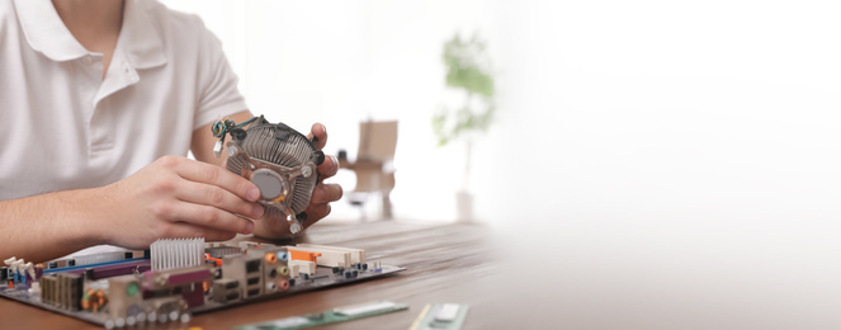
What's the z-distance of the heatsink on motherboard seen at (176,253) from the camera, in millimetres? No need to be exact.
740 mm
For the point at (45,48) and the point at (112,222), which is farther from the camera?
the point at (45,48)
Estimate the distance between the camera and the cpu cooler seen at (273,164). Give it in millimetres. No need to be exact.
777 mm
In this image, is the point at (225,193) over 300 mm away from the camera?
yes
